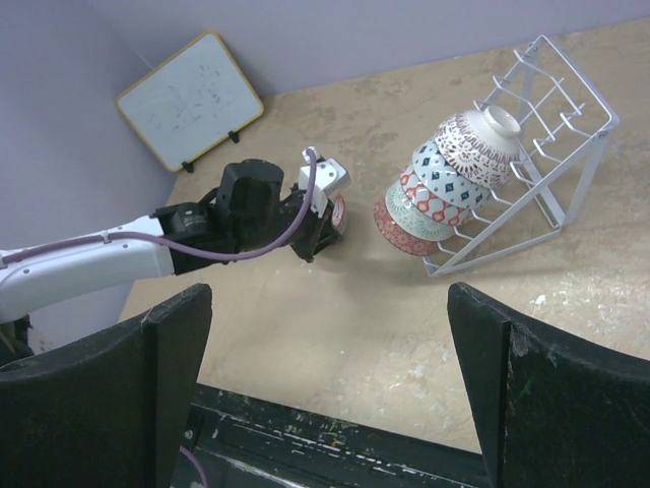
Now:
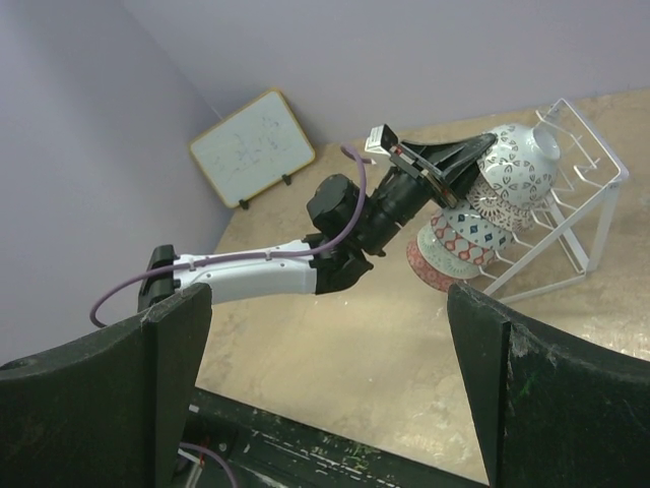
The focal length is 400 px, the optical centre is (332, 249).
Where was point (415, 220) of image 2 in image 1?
[378, 175]
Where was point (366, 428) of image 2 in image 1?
[341, 403]
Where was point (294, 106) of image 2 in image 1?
[235, 51]
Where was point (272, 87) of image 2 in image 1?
[209, 30]
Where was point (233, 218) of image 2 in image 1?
[176, 183]
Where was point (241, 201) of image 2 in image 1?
[184, 164]
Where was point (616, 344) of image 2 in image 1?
[594, 299]
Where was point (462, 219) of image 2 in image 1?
[436, 176]
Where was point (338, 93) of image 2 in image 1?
[285, 34]
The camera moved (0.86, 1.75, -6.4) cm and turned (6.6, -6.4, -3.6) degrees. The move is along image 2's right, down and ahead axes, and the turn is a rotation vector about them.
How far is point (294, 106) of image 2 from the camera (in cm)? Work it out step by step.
In image 1: (235, 51)
Lens distortion: small
With the camera's turn undone = (235, 51) rotated by (-6.6, 6.4, 3.6) degrees = (295, 105)
Shift in x = 295 − 294 = 1 px, too small to triangulate
Depth by eye ≈ 104.8 cm
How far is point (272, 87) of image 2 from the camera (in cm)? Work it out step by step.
In image 1: (209, 30)
Lens distortion: small
With the camera's turn undone = (209, 30) rotated by (-6.6, 6.4, 3.6) degrees = (273, 86)
Shift in x = 273 − 272 = 1 px, too small to triangulate
Depth by eye ≈ 101.9 cm
